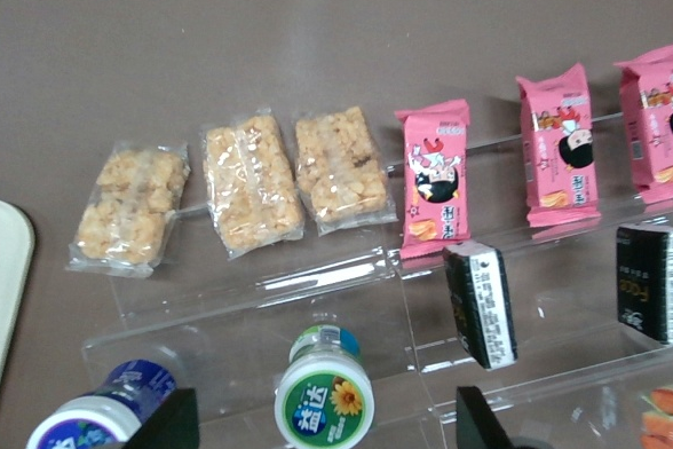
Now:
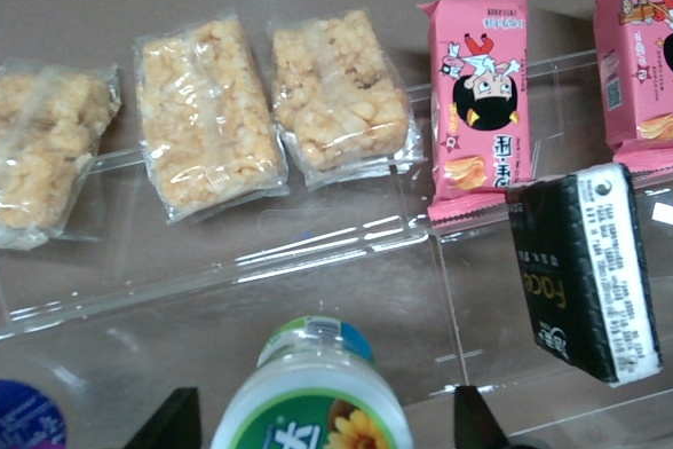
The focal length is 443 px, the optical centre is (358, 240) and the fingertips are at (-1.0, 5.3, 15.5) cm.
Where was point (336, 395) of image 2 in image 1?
[335, 374]
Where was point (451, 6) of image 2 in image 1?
[415, 119]
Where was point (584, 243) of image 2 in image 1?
[473, 293]
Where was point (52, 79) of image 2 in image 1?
[147, 158]
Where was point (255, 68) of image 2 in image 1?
[284, 149]
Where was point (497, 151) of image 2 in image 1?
[444, 216]
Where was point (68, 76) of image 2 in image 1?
[157, 155]
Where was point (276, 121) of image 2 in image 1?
[298, 188]
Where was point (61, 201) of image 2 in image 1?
[158, 243]
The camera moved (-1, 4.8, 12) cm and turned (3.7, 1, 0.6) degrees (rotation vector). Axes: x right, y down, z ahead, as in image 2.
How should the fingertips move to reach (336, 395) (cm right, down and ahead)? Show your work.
In image 1: (335, 374)
Lens distortion: small, but there's too little parallax to triangulate reliably
Estimated depth ~ 11.5 cm
Right of the camera = (x - centre x) * depth / focal length = (336 - 358) * 11.5 / 443 = -0.6 cm
Down from the camera = (y - centre y) * depth / focal length = (395 - 240) * 11.5 / 443 = 4.0 cm
Offset = (right, down, depth) - fingertips = (-0.6, 4.0, 11.5) - (-1.0, 5.3, 15.5) = (0.4, -1.3, -4.0) cm
Would the fingertips close on that exact spot? maybe
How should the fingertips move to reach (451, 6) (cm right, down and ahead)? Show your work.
In image 1: (415, 119)
Lens distortion: small
Corrected for the turn = (415, 119) rotated by (-3.7, -1, -0.6) degrees = (405, 149)
Shift in y = 149 - 6 = 143 px
Pixels from centre = 149 - 240 = -91 px
Depth = (focal length * move down - pixels from centre * move ahead) / shift = (443 * 4.8 - (-91) * 12) / 143 = (2126.4 - (-1092)) / 143 = 3218.4 / 143 = 22.5 cm
Right of the camera = (x - centre x) * depth / focal length = (451 - 358) * 22.5 / 443 = 4.7 cm
Down from the camera = (y - centre y) * depth / focal length = (6 - 240) * 22.5 / 443 = -11.9 cm
Offset = (right, down, depth) - fingertips = (4.7, -11.9, 22.5) - (-1.0, 5.3, 15.5) = (5.7, -17.2, 7.0) cm
Would the fingertips close on that exact spot? no
